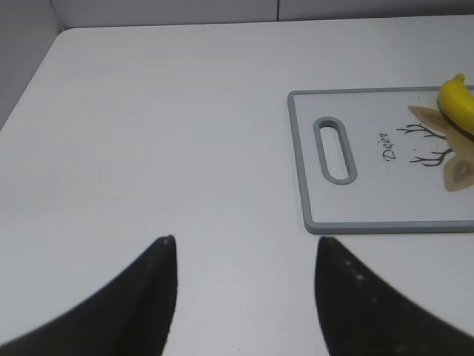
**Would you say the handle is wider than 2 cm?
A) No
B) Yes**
B

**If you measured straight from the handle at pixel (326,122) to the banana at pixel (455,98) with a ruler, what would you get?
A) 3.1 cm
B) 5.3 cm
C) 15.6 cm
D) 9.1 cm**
C

